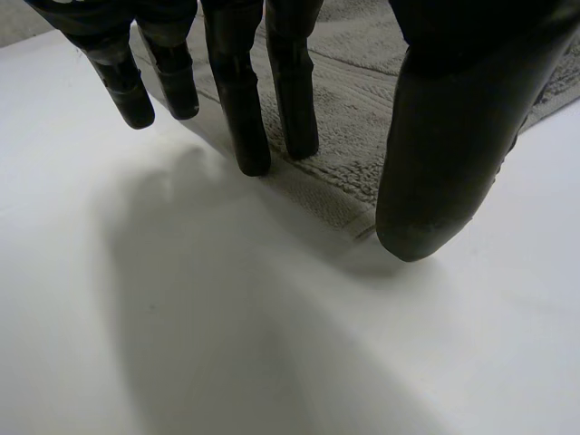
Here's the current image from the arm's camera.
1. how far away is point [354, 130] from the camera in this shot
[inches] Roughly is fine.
The depth is 6 in.
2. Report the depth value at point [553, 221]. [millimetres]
Its depth is about 113 mm.
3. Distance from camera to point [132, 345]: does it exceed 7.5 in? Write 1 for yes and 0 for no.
0
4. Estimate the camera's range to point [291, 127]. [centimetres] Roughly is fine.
It's 15 cm away.
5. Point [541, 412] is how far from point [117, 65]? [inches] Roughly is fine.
My estimate is 7 in.
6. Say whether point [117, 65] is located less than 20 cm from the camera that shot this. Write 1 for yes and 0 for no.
1
